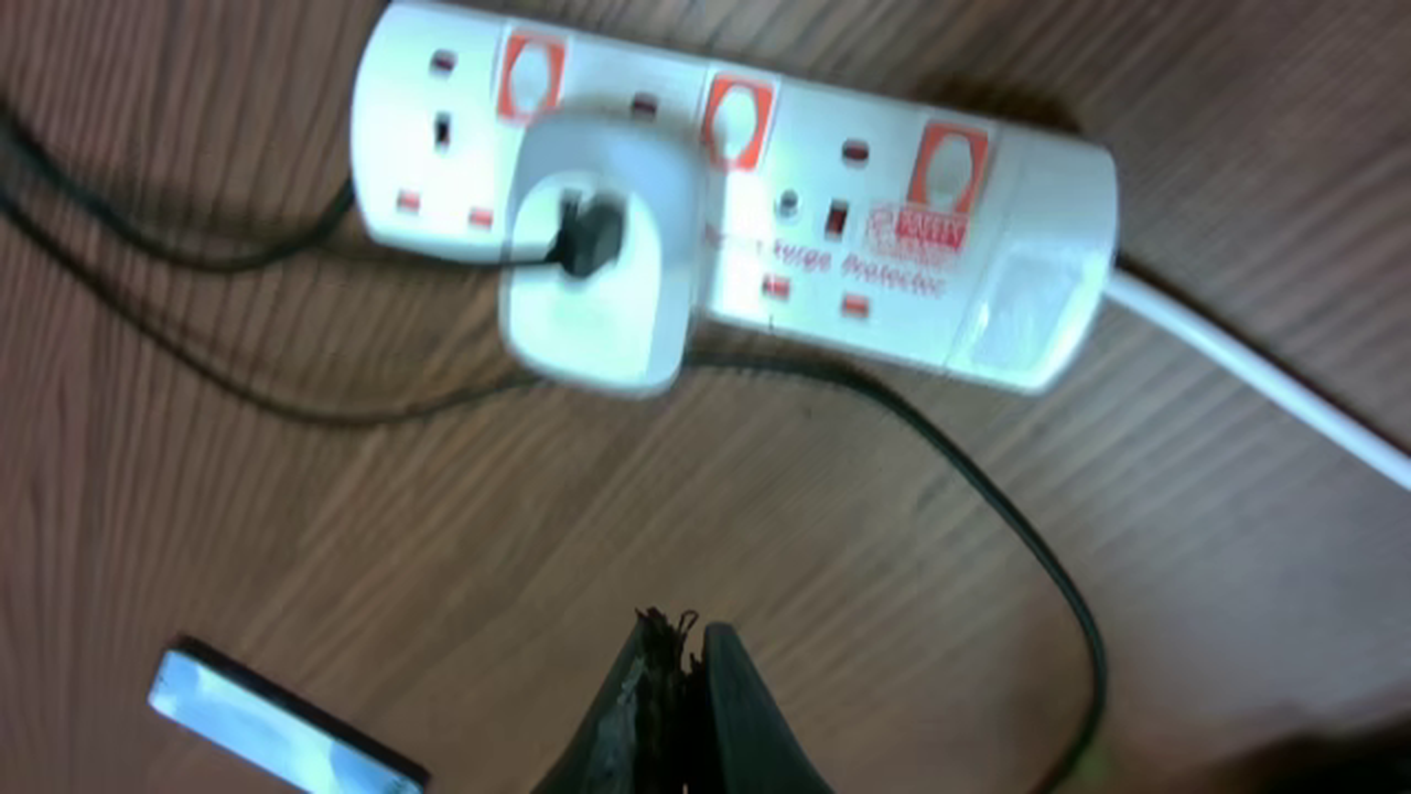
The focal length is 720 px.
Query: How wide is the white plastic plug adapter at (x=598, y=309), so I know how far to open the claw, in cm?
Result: 4.7 cm wide.
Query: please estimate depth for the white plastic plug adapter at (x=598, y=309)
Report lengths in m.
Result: Maybe 0.177 m.
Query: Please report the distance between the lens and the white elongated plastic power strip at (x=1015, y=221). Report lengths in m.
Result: Its depth is about 0.183 m.
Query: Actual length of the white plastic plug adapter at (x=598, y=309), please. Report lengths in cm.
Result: About 6.8 cm, I think.
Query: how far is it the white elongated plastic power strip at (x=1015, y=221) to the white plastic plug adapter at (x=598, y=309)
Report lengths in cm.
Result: Roughly 10.9 cm.
